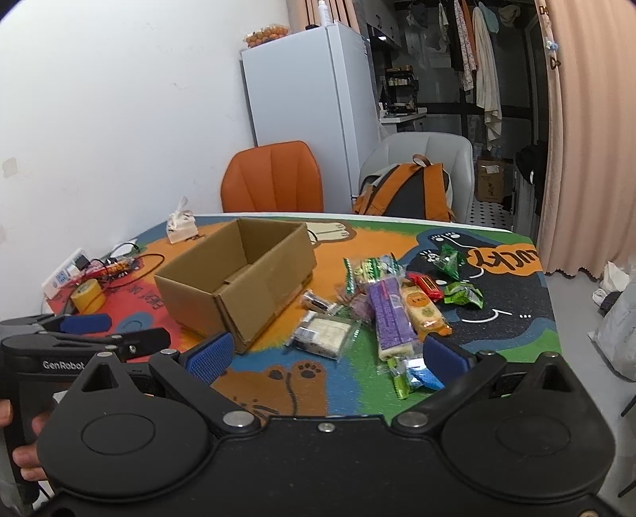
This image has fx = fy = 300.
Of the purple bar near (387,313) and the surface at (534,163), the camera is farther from the surface at (534,163).
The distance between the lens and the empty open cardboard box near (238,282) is 0.339 metres.
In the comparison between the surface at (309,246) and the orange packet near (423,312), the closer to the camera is the orange packet near (423,312).
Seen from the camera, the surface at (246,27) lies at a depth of 1.196 metres.
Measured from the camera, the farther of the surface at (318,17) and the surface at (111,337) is the surface at (318,17).
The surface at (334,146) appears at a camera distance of 1.286 metres.
